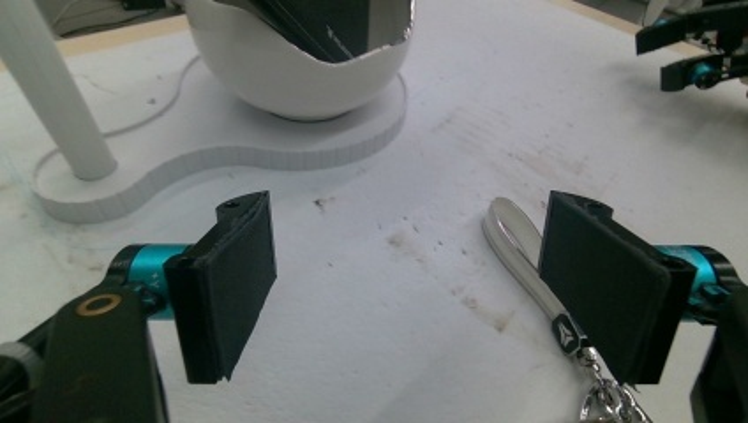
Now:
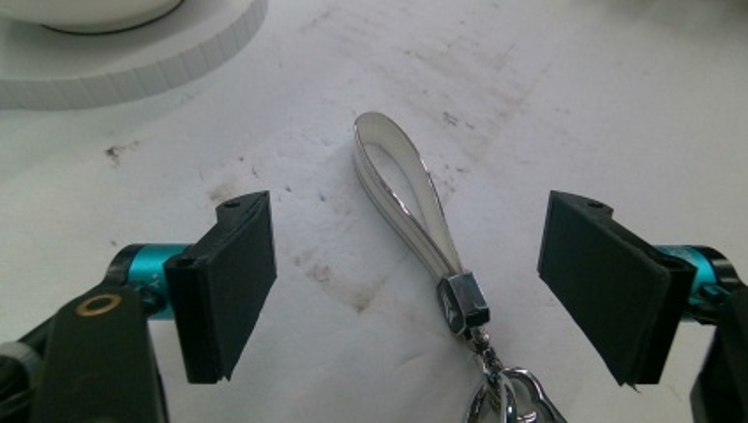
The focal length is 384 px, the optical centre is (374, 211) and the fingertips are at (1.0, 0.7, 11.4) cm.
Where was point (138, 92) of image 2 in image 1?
[330, 163]
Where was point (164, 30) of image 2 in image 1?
[350, 123]
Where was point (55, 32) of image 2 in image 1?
[282, 119]
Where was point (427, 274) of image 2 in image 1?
[543, 313]
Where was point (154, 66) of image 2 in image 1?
[347, 147]
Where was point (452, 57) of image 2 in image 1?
[542, 161]
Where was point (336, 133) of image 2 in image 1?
[467, 207]
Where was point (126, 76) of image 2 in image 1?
[329, 153]
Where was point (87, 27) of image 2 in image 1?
[303, 117]
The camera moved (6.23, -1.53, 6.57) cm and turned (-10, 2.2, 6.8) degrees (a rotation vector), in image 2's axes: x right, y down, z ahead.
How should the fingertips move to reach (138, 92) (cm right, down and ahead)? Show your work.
In image 1: (330, 163)
Lens distortion: small
Corrected for the turn = (330, 163) rotated by (10, -2.2, -6.8) degrees = (303, 99)
Shift in x = 303 - 138 = 165 px
Pixels from centre = 303 - 374 = -71 px
Depth = (focal length * move right - pixels from centre * move ahead) / shift = (384 * 6.23 - (-71) * 6.57) / 165 = (2392.32 - (-466.47)) / 165 = 2858.79 / 165 = 17.3 cm
Right of the camera = (x - centre x) * depth / focal length = (138 - 374) * 17.3 / 384 = -10.6 cm
Down from the camera = (y - centre y) * depth / focal length = (92 - 211) * 17.3 / 384 = -5.4 cm
Offset = (right, down, depth) - fingertips = (-10.6, -5.4, 17.3) - (1.0, 0.7, 11.4) = (-11.6, -6.1, 5.9) cm
Would closing now pinch that exact spot? no
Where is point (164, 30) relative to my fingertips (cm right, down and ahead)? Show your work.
In image 1: (350, 123)
Lens distortion: small
Corrected for the turn = (350, 123) rotated by (10, -2.2, -6.8) degrees = (318, 53)
Shift in x = 318 - 164 = 154 px
Pixels from centre = 318 - 374 = -56 px
Depth = (focal length * move right - pixels from centre * move ahead) / shift = (384 * 6.23 - (-56) * 6.57) / 154 = (2392.32 - (-367.92)) / 154 = 2760.24 / 154 = 17.9 cm
Right of the camera = (x - centre x) * depth / focal length = (164 - 374) * 17.9 / 384 = -9.8 cm
Down from the camera = (y - centre y) * depth / focal length = (30 - 211) * 17.9 / 384 = -8.4 cm
Offset = (right, down, depth) - fingertips = (-9.8, -8.4, 17.9) - (1.0, 0.7, 11.4) = (-10.8, -9.1, 6.5) cm
Would closing now pinch that exact spot? no
